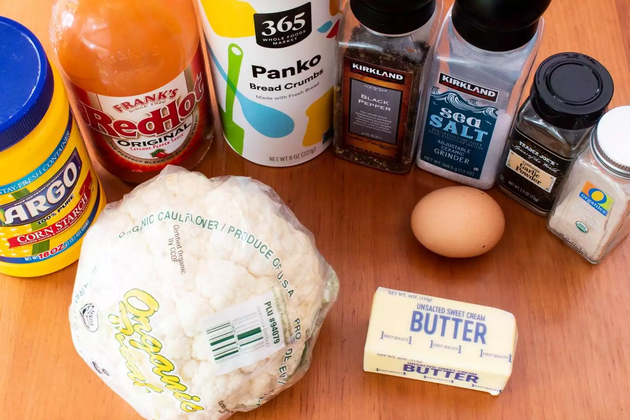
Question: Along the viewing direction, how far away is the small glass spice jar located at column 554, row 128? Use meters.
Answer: Roughly 0.60 m.

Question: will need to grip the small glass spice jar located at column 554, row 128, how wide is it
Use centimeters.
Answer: Something like 4 cm.

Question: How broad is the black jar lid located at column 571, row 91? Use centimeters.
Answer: roughly 5 cm

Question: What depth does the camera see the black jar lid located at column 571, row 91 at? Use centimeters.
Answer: About 59 cm.

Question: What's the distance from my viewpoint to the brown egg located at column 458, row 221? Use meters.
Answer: I'd say 0.61 m.

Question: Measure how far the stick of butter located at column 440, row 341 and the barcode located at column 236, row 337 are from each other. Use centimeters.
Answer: About 12 cm, straight-line.

